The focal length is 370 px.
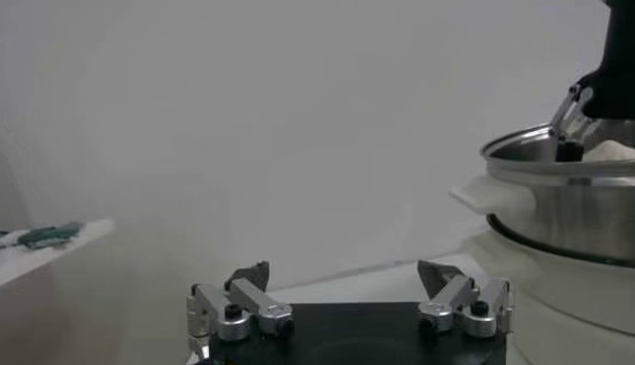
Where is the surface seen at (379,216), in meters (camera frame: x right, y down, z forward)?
(0.111, 0.061, 0.672)

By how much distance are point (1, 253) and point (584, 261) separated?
0.645m

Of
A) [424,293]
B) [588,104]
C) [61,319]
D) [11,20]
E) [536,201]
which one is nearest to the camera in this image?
[536,201]

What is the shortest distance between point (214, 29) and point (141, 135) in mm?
221

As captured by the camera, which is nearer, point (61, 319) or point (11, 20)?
point (11, 20)

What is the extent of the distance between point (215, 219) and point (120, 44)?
0.336 meters

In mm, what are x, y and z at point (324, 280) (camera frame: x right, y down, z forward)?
(14, 183, 695)

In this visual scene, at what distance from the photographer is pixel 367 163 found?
653 millimetres

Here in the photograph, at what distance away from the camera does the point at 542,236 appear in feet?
0.977

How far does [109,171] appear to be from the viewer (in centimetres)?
67.0

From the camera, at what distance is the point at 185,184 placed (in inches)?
26.39

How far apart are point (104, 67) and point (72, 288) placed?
424mm

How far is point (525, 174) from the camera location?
0.294 m

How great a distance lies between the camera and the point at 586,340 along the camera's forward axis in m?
0.286

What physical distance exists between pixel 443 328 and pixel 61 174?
73.2 centimetres

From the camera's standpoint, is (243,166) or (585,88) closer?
(585,88)

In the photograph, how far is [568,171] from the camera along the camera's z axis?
10.24 inches

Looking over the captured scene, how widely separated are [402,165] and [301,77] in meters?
0.231

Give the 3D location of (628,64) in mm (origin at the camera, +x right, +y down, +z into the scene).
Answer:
(254, -96, 299)

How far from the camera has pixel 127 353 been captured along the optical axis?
745 mm

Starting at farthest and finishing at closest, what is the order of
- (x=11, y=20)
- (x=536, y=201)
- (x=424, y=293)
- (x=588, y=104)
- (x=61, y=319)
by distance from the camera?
(x=61, y=319)
(x=11, y=20)
(x=424, y=293)
(x=588, y=104)
(x=536, y=201)

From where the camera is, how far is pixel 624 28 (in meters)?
0.296

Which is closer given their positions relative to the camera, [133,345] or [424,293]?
[424,293]
